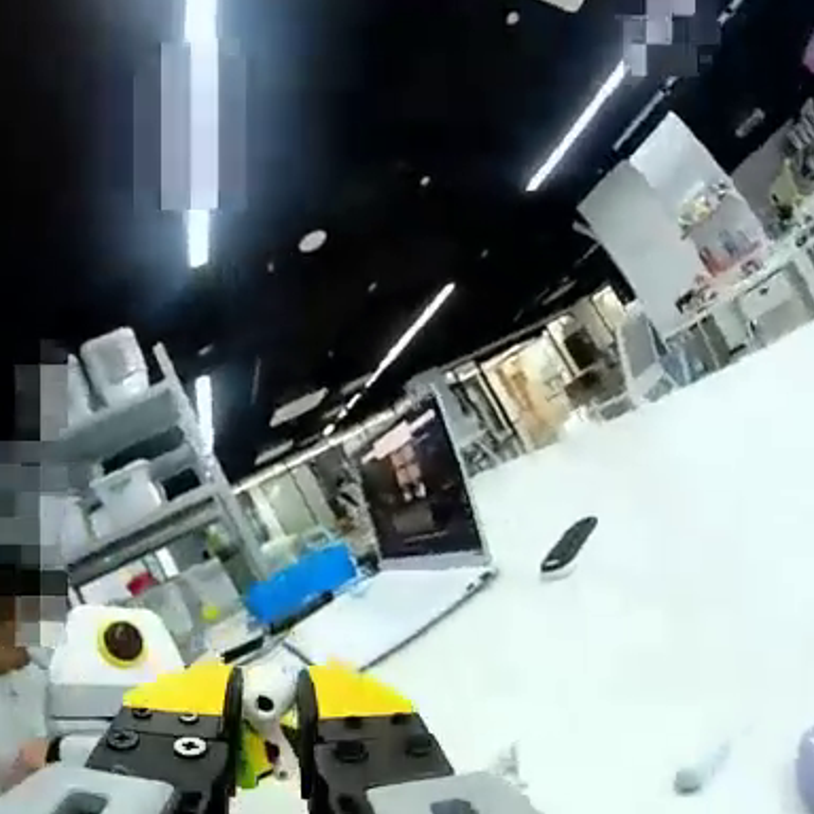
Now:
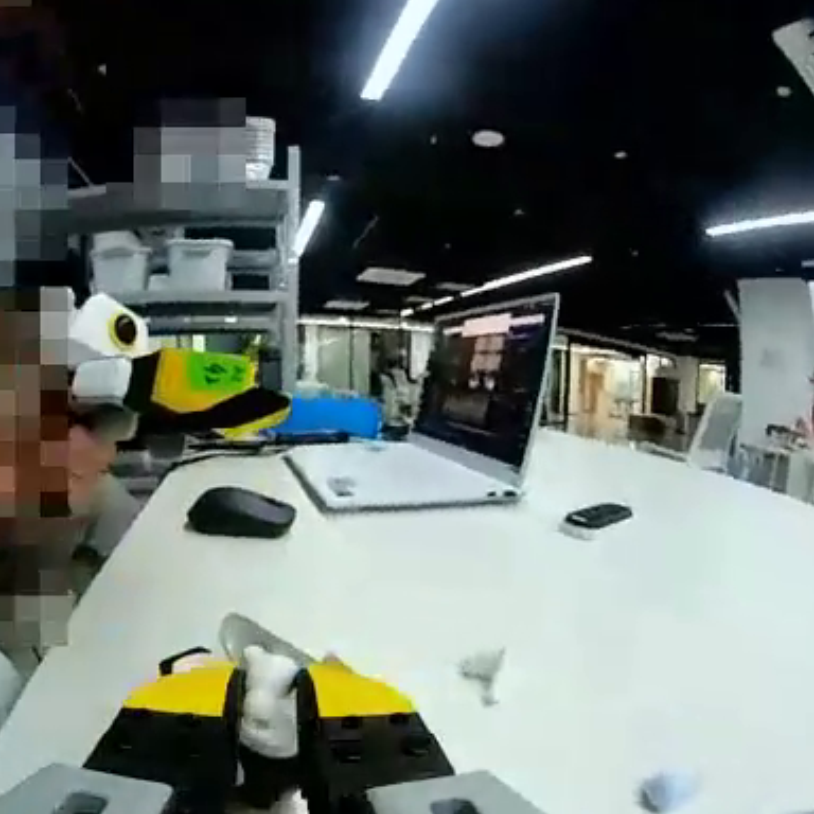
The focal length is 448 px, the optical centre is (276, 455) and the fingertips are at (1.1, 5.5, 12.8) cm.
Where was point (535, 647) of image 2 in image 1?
[550, 713]
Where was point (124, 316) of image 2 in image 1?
[116, 625]
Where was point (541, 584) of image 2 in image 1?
[540, 649]
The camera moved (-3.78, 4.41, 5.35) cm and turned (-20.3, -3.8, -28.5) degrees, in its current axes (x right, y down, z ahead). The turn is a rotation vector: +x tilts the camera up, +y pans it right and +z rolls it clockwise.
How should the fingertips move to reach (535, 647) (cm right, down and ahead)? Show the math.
Match in image 1: (550, 713)
Lens distortion: too large to triangulate
Depth by eye ≈ 20.9 cm
Right of the camera ≈ 15.0 cm
Down from the camera ≈ 11.0 cm
From the fingertips = (right, down, depth) − fingertips = (15.0, 11.0, 20.9) − (1.1, 5.5, 12.8) = (13.9, 5.5, 8.1) cm
Between the fingers? no
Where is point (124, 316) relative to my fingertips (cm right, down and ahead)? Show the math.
Match in image 1: (116, 625)
Lens distortion: too large to triangulate
Depth by eye ≈ 28.8 cm
Right of the camera ≈ -10.6 cm
Down from the camera ≈ -9.7 cm
From the fingertips = (right, down, depth) − fingertips = (-10.6, -9.7, 28.8) − (1.1, 5.5, 12.8) = (-11.7, -15.2, 16.0) cm
Between the fingers? no
